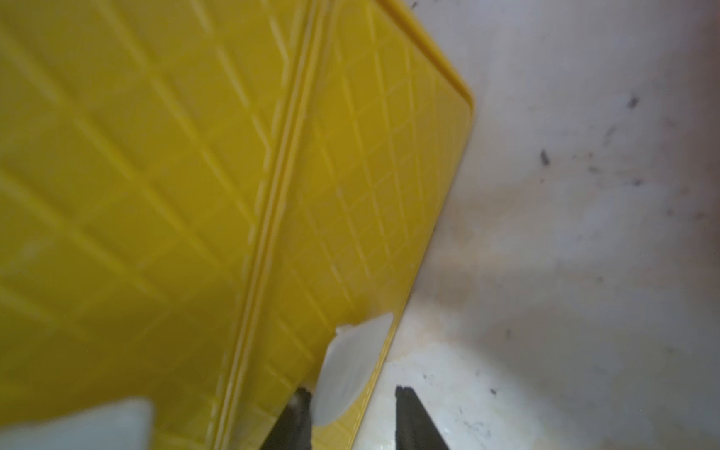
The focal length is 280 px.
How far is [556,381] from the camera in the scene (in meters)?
0.089

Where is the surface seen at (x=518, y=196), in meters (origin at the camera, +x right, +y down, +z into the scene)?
(0.055, -0.009, 0.098)

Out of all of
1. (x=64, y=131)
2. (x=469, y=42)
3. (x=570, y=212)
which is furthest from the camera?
(x=469, y=42)

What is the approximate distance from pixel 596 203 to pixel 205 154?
0.104 metres

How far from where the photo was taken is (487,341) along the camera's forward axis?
0.339ft

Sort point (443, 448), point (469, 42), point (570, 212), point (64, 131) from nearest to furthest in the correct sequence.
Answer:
point (64, 131)
point (443, 448)
point (570, 212)
point (469, 42)

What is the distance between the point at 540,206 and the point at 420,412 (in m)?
0.072

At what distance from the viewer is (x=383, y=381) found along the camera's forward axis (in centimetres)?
13.3

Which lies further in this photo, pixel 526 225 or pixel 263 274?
pixel 526 225

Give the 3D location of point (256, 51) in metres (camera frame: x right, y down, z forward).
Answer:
(-0.018, -0.028, 0.049)

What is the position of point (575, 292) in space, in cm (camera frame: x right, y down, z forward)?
(6.7, 2.0, 8.7)

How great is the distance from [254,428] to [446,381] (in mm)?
74

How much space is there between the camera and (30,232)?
38 mm

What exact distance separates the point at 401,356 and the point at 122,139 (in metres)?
0.123

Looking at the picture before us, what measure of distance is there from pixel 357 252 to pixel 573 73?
0.086 metres

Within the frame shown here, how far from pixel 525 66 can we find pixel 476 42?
2.2cm

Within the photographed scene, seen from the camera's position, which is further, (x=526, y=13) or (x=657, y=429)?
(x=526, y=13)

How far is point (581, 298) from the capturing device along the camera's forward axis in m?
0.086

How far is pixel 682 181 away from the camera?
0.243ft

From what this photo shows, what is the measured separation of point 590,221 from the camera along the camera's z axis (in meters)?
0.086

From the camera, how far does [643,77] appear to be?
7.9 cm

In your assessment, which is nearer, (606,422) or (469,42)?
(606,422)

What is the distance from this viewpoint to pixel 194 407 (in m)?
0.068
